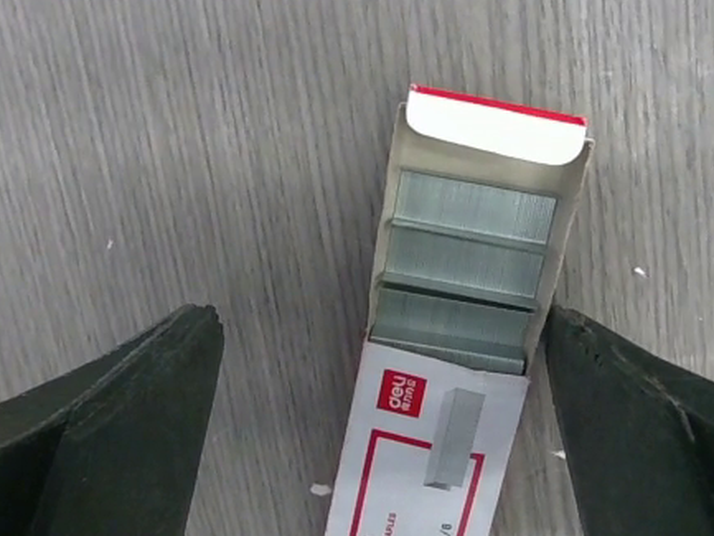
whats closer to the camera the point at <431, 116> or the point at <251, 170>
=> point at <431, 116>
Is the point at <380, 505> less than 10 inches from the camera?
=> yes
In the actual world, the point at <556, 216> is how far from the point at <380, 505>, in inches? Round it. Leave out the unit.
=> 3
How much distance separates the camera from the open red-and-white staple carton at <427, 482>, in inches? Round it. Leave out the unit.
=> 6
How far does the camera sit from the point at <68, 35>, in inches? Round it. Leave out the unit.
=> 6
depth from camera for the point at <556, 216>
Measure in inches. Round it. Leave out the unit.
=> 6
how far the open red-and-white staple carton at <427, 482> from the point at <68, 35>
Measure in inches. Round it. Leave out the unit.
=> 5
